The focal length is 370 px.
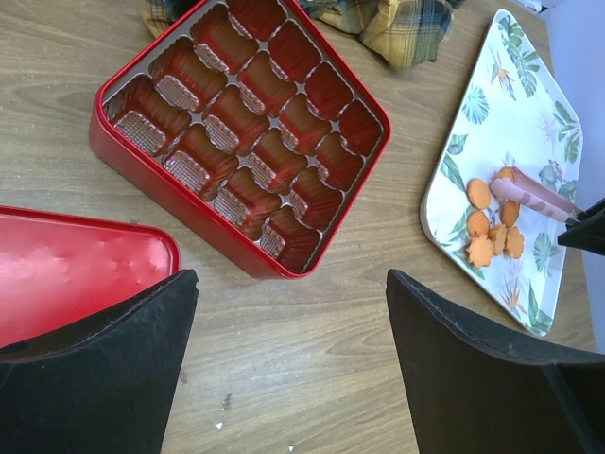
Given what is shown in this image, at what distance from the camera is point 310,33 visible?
12.09 inches

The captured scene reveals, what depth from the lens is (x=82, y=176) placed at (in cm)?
25.6

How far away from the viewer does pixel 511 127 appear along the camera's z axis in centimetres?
56.9

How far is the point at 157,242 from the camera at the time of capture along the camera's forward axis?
27.5 cm

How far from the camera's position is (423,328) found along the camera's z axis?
4.05 inches

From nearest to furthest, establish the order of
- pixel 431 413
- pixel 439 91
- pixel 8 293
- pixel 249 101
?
pixel 431 413
pixel 8 293
pixel 249 101
pixel 439 91

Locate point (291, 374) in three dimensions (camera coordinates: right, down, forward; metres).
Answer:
(-0.012, 0.124, 0.322)

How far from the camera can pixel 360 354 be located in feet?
1.20

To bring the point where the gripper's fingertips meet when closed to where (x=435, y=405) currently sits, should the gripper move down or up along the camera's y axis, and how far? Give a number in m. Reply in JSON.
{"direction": "down", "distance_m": 0.026}

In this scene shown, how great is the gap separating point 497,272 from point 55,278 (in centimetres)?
50.1

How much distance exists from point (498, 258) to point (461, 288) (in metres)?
0.09

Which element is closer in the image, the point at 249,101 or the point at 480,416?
the point at 480,416

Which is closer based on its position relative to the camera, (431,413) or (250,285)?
(431,413)

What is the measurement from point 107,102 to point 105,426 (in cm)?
19.9

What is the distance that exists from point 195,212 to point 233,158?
0.05m

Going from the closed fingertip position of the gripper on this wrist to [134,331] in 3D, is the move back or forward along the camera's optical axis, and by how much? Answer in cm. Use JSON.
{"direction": "back", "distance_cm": 5.1}

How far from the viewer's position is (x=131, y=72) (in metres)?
0.23

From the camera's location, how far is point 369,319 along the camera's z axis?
14.82 inches

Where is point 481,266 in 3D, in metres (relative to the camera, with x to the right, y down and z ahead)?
(0.222, 0.044, 0.463)

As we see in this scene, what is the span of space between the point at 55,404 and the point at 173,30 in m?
0.25

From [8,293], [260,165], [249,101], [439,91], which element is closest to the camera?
[8,293]

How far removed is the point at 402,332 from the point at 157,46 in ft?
0.76

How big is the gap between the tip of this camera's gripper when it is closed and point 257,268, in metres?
0.14

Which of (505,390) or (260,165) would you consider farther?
(260,165)

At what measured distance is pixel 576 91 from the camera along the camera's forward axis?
70.6 centimetres

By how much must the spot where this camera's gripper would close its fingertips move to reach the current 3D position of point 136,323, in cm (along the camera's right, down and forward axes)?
(-3.9, 0.6, -5.0)

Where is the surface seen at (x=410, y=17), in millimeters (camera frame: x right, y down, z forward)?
(111, -225, 386)
